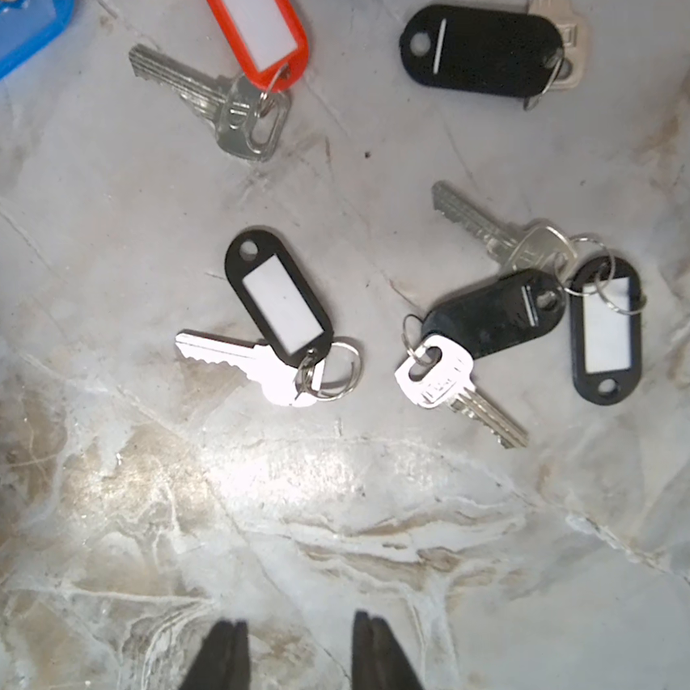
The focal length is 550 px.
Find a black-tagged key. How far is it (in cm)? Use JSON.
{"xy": [273, 288], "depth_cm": 18.4}
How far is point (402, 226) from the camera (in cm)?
18.2
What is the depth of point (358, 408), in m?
0.196
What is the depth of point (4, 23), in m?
0.170
